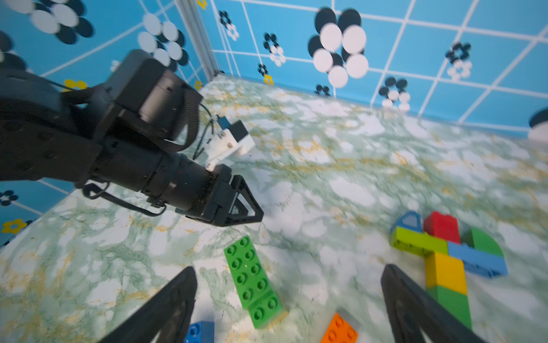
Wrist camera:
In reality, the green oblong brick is 0.030 m wide.
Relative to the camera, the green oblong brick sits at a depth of 0.190 m.
